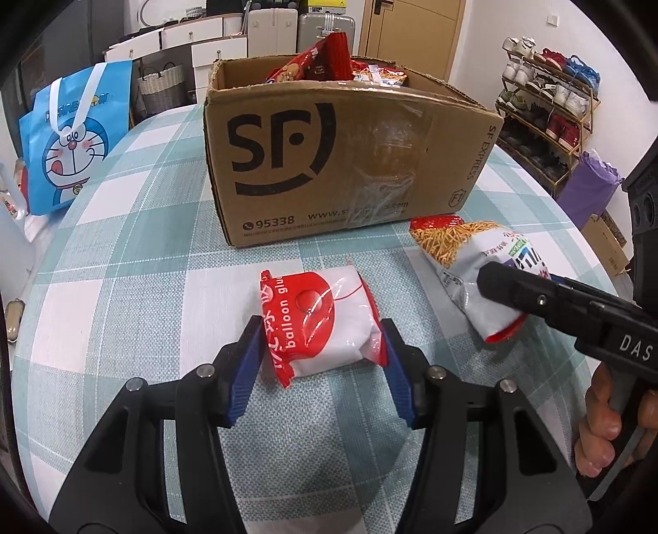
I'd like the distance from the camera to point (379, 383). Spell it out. Twelve centimetres.
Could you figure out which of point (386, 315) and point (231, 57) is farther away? Point (231, 57).
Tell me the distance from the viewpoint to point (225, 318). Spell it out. Thirteen centimetres.
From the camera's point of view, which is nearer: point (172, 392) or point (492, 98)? Point (172, 392).
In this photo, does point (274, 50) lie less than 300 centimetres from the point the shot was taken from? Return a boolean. True
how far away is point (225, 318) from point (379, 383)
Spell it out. Nine centimetres.
